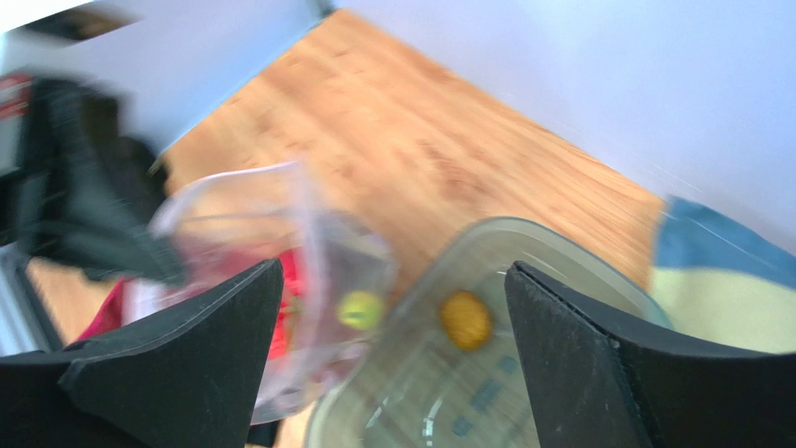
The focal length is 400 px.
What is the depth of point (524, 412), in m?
0.442
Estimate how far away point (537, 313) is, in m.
0.115
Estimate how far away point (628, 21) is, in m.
0.374
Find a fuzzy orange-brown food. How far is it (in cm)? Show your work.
Position in the image: (465, 316)
Opposite edges: (450, 295), (483, 344)
Size in the image = √((483 − 450)² + (344 − 295)²) = 59 px
Physical size ≈ 6.5 cm
Distance = focal length × physical size ÷ size in the image = 400 × 6.5 ÷ 59 = 44.1 cm
